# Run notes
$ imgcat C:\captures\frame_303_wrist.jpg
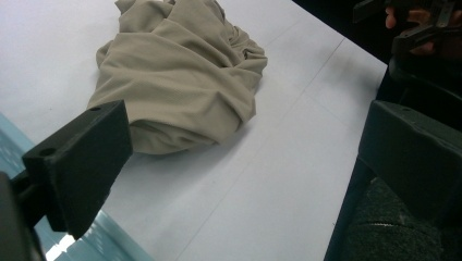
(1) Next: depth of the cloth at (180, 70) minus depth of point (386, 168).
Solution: Around 13.0 cm, I think.
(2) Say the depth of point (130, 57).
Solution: Estimated at 20.0 cm.
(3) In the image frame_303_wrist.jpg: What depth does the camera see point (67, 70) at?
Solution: 23.6 cm from the camera.
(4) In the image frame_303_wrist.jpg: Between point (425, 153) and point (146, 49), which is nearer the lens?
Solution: That would be point (425, 153).
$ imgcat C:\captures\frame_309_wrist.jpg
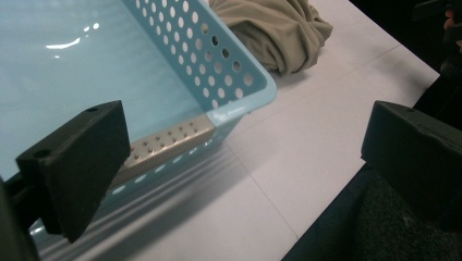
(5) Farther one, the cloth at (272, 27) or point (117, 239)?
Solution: Probably the cloth at (272, 27).
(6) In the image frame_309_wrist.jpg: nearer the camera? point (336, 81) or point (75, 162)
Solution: The closer one is point (75, 162).
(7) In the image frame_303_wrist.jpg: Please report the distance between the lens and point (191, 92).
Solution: It's about 18.7 cm away.
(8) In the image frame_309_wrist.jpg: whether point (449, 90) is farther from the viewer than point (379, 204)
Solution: Yes.
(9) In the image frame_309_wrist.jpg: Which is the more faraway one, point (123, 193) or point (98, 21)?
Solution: Farther: point (98, 21)
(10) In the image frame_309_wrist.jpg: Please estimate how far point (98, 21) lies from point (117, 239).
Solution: roughly 22.3 cm
